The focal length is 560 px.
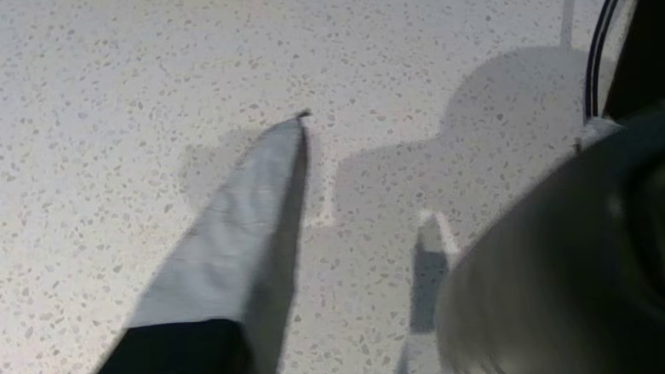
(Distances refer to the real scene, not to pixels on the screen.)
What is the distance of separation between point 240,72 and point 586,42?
0.732ft

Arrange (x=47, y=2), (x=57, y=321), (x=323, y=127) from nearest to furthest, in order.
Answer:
(x=57, y=321) < (x=323, y=127) < (x=47, y=2)

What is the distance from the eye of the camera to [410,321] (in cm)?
28.3

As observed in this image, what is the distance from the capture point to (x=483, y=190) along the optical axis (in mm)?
308

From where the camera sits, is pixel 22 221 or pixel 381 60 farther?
pixel 381 60

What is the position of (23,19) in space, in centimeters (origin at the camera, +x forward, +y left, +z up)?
(36.3, 19.1, 10.5)

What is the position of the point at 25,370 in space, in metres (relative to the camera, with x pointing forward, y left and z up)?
(0.284, 0.145, -0.087)

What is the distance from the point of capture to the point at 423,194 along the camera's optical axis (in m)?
0.31

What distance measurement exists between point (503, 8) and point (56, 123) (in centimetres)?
28.4

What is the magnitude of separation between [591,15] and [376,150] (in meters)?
0.18

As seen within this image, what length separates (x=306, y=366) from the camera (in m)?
0.28

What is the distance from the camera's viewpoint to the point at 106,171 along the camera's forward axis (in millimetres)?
321

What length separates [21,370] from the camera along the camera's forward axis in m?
0.28

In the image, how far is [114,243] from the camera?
306 millimetres

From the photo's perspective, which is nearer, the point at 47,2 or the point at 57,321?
the point at 57,321

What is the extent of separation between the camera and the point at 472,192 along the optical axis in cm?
30.8

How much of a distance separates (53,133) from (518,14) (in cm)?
29.4

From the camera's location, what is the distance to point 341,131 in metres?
0.33

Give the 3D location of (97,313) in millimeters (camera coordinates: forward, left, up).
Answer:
(292, 115, -63)

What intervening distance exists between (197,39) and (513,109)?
0.655 feet

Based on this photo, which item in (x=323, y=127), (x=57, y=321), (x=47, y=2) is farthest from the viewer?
(x=47, y=2)

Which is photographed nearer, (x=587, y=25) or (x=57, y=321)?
(x=57, y=321)

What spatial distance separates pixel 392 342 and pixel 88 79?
23.4 centimetres
